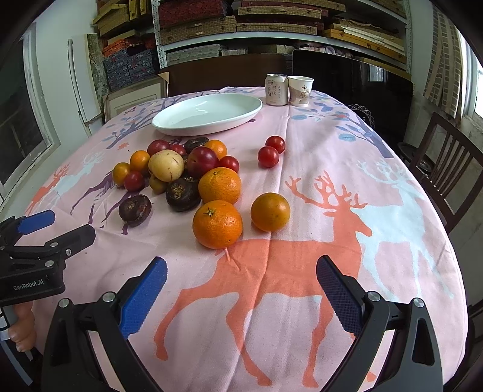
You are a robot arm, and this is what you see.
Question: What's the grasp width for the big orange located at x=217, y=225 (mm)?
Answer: 44

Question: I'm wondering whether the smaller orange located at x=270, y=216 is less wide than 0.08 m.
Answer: yes

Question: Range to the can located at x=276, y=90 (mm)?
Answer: 423

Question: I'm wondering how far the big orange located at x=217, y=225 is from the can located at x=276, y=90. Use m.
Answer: 0.438

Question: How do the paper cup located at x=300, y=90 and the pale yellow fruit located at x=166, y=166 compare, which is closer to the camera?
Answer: pale yellow fruit

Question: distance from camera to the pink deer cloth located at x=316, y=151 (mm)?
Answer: 270

